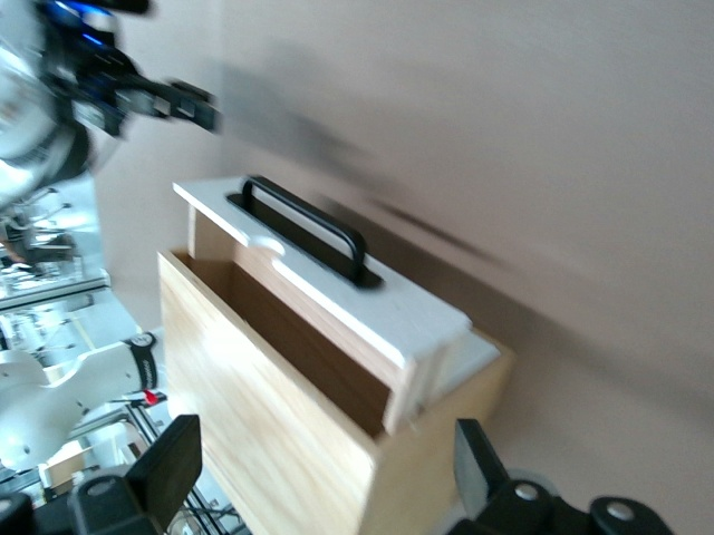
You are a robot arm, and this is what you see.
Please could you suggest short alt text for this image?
Wooden box with black handle near robot arms
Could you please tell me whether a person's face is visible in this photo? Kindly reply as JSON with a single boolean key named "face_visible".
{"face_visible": false}
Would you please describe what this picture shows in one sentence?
A light wooden box with an open compartment and a black handle on its pale top sits between dark gripper fingers, with white robot arms and workshop equipment visible to the left.
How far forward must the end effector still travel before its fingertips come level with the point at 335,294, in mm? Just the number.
137
